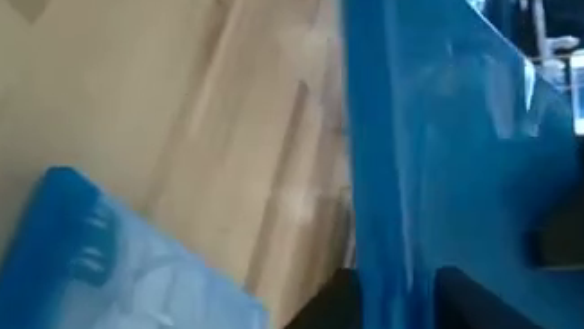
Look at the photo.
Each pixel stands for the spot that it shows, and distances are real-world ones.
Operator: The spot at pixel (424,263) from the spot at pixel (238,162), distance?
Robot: The real-world distance between the spot at pixel (424,263) and the spot at pixel (238,162) is approximately 25.7cm.
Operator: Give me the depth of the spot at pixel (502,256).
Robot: The spot at pixel (502,256) sits 14.2cm from the camera.
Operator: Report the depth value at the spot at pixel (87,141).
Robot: The spot at pixel (87,141) is at a depth of 24.6cm.
